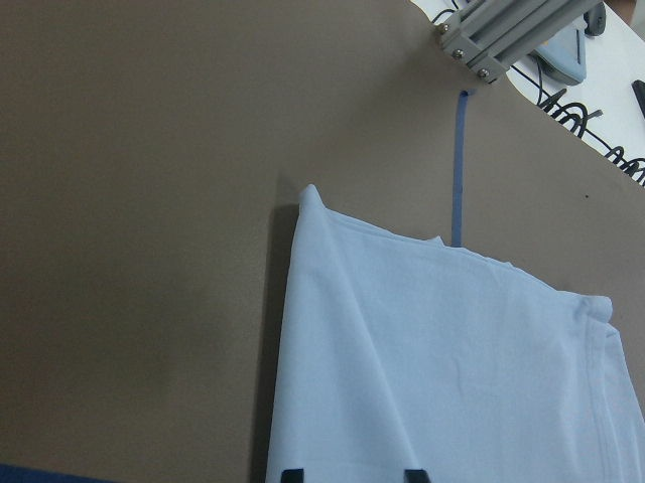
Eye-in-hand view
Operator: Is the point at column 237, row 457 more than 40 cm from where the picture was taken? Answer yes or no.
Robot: No
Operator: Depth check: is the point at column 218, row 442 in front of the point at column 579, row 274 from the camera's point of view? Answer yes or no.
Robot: Yes
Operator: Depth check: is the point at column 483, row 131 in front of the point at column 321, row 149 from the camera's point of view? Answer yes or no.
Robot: No
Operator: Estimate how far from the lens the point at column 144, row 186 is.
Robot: The depth of the point at column 144, row 186 is 23.4 cm.
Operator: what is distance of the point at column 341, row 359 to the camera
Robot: The picture puts the point at column 341, row 359 at a depth of 26.2 cm.
